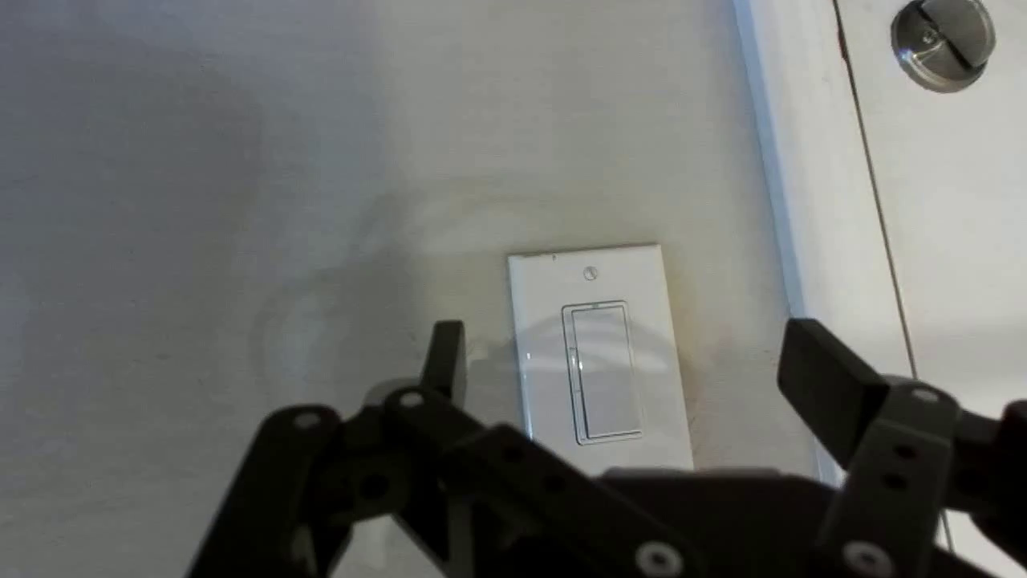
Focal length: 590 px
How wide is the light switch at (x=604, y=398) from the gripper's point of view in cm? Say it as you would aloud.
three centimetres
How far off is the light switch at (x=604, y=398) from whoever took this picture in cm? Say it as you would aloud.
twenty-eight centimetres
